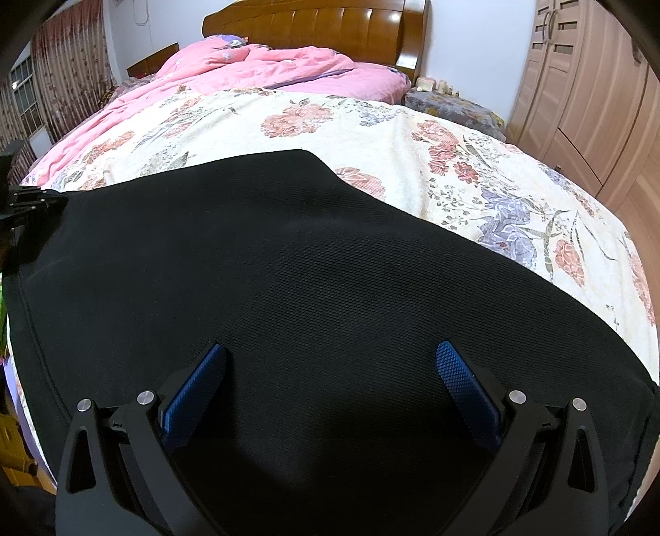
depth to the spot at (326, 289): 12.0 cm
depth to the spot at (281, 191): 15.1 cm
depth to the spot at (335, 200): 14.9 cm
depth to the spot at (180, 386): 7.2 cm
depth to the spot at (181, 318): 11.6 cm
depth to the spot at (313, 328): 11.2 cm
